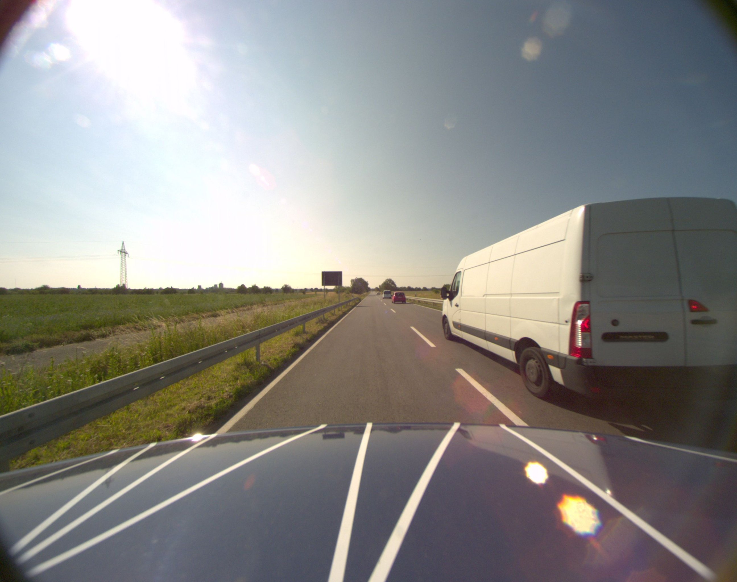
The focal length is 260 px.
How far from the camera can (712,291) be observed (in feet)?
5.41

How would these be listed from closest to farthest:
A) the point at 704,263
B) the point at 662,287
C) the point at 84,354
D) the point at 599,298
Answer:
the point at 704,263, the point at 662,287, the point at 599,298, the point at 84,354

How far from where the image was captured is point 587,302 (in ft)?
8.60

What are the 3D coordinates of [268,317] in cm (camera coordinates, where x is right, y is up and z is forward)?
(-458, -108, 1169)

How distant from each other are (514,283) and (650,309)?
201cm

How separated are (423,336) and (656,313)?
24.6 feet

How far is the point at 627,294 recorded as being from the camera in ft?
7.20

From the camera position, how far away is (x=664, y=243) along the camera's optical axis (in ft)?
6.50

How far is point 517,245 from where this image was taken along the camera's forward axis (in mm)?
3979

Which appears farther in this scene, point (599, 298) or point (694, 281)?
point (599, 298)

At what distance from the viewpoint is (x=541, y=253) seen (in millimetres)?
3424

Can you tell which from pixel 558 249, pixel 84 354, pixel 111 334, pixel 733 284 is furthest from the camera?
pixel 111 334

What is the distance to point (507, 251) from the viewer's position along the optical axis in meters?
4.42

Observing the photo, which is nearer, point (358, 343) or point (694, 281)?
point (694, 281)

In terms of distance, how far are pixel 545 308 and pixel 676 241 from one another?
4.76 feet

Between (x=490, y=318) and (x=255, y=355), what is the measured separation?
486 centimetres

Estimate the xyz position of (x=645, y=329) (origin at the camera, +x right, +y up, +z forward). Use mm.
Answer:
(2173, -280, 2044)

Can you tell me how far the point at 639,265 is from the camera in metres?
2.15

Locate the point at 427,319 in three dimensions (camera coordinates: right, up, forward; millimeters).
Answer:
(3220, -1442, 14571)

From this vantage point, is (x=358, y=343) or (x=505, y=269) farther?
(x=358, y=343)

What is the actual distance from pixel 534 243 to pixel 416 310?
59.0 feet

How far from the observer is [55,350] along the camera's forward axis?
7.72 m

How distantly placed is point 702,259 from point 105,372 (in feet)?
23.8
